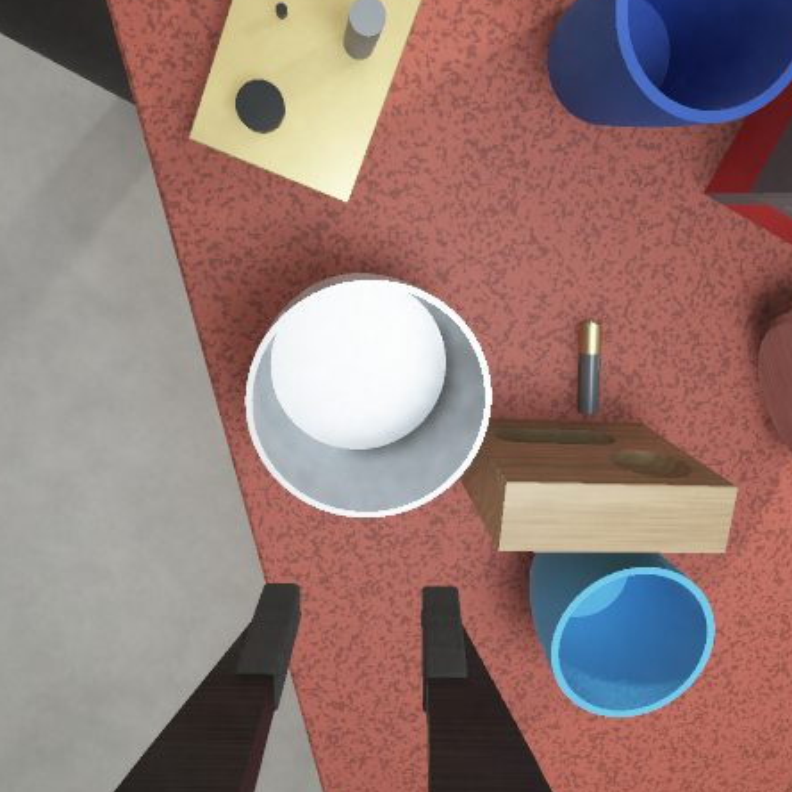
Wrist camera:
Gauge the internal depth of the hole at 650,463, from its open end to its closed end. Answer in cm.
~0.6 cm
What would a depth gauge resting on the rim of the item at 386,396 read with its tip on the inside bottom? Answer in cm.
~6.5 cm
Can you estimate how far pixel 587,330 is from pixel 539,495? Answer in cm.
~10.1 cm
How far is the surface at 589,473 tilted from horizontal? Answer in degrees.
~90 deg
